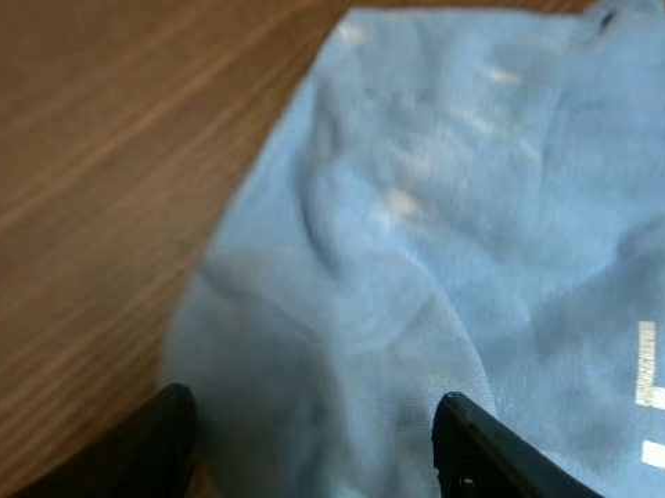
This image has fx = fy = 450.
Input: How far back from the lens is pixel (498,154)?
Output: Around 6.4 inches
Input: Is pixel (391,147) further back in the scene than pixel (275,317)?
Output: Yes
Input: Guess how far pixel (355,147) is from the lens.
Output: Around 6.2 inches
